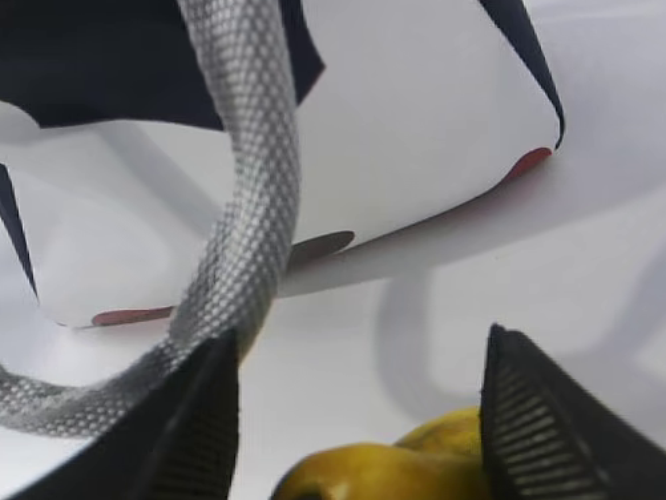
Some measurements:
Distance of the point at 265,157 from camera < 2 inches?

No.

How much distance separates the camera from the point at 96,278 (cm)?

The depth is 26.3 centimetres.

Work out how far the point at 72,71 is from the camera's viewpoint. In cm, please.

It's about 16.6 centimetres away.

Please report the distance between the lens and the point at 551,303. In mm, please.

Roughly 211 millimetres.

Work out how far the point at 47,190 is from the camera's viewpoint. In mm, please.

234 millimetres, roughly.

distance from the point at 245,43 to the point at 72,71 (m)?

0.073 metres or so.

